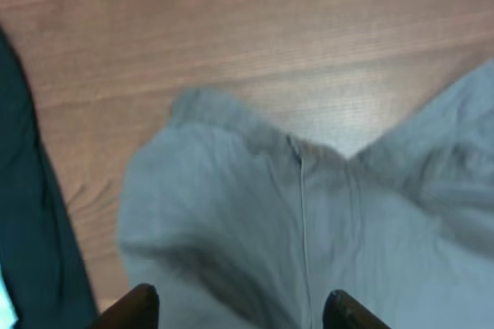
Prompt: Is the grey shorts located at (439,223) found on the right side of the jaws from the camera's view? Return a boolean.
Response: true

Prompt: Ignoring left-right and up-down, how far ahead of the fingers along the tool axis is the grey shorts? Answer in a sentence.
Response: In the pointing direction, the distance still to close between the jaws and the grey shorts is 5.8 inches.

